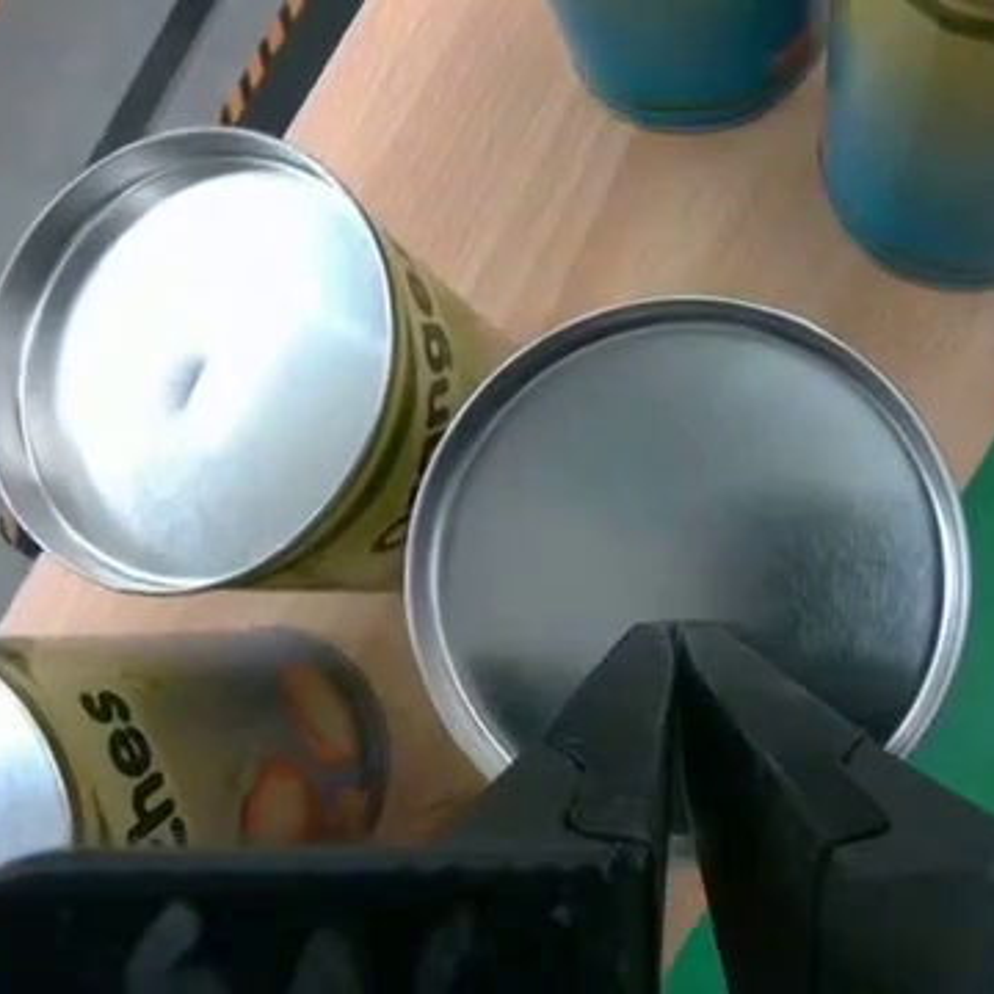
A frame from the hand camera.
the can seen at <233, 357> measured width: 6.9 cm
